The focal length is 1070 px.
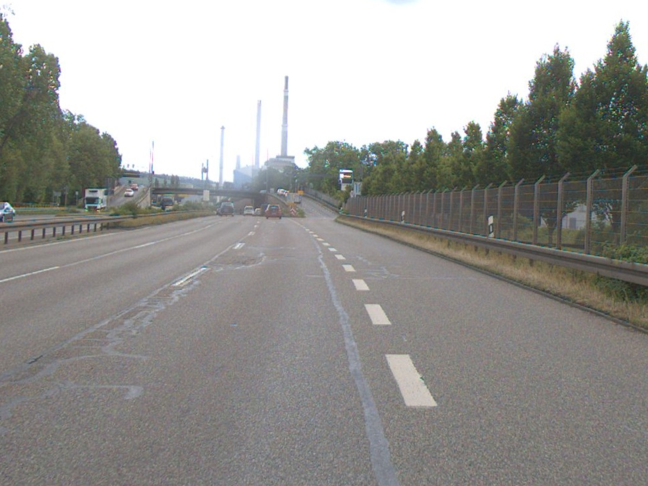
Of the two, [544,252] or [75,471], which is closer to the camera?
[75,471]

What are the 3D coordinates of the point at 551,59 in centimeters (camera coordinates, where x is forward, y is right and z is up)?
(3793, 819, 628)

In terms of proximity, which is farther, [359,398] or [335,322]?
[335,322]

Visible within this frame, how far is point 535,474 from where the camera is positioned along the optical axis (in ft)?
20.1

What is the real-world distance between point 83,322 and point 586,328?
654cm

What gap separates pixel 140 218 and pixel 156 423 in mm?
63018

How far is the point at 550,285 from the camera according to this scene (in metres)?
19.9

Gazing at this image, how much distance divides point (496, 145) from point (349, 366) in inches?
1437

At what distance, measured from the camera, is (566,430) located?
7347mm

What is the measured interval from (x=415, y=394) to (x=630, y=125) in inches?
872

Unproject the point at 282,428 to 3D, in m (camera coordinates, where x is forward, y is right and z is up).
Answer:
(7.45, -0.28, -1.22)

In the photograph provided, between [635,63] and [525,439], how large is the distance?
81.5 ft

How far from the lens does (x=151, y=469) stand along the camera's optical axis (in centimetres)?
626

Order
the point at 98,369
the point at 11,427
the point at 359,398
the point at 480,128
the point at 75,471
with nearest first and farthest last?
the point at 75,471, the point at 11,427, the point at 359,398, the point at 98,369, the point at 480,128

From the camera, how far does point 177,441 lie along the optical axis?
699cm

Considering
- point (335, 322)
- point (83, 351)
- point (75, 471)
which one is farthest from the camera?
point (335, 322)

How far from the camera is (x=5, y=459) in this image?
6.47 m

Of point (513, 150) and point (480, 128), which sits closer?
point (513, 150)

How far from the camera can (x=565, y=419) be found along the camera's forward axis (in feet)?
25.4

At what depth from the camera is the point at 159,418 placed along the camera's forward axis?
25.5 feet

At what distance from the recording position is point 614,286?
16815 millimetres

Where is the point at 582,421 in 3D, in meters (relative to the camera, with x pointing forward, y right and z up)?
(7.76, 1.89, -1.24)

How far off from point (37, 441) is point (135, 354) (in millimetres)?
3980
